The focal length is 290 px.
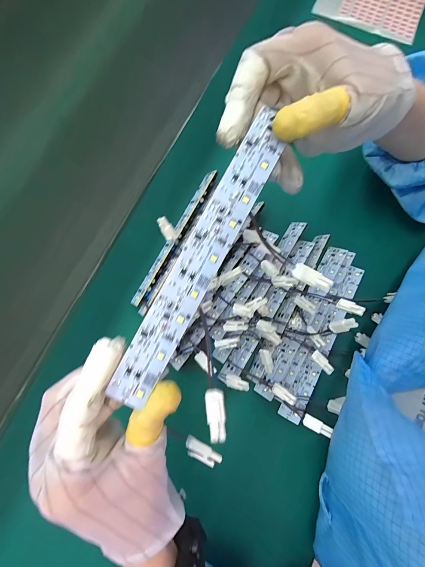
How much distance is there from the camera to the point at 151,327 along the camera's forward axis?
0.164m

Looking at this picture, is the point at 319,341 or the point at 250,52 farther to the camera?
the point at 319,341

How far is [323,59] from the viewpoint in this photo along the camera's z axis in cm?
16.9

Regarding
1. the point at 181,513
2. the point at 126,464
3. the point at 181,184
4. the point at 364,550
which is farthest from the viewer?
the point at 181,184

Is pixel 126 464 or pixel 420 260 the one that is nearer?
pixel 126 464

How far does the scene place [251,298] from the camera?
34.1cm

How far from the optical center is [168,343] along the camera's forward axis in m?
0.165

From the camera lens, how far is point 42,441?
167 millimetres

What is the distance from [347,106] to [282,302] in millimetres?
209

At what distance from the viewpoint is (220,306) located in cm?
33.0

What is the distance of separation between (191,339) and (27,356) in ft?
0.910

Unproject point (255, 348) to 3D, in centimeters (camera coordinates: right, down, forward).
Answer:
(4.8, 7.2, 31.9)

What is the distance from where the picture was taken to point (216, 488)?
319mm

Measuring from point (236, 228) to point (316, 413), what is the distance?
0.234 m

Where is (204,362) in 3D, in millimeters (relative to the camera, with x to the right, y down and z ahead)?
(-8, 82, 295)

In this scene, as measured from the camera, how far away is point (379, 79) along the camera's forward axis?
0.564 ft

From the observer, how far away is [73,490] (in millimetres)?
143

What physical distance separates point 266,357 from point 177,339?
0.166 m

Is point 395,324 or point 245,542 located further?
point 245,542

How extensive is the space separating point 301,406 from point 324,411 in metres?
0.024

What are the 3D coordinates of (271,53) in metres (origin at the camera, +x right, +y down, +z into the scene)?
(0.034, -0.133, 0.165)

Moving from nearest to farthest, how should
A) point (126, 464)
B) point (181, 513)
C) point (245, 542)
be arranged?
point (126, 464) → point (181, 513) → point (245, 542)

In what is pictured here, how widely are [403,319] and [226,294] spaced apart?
17.2 centimetres
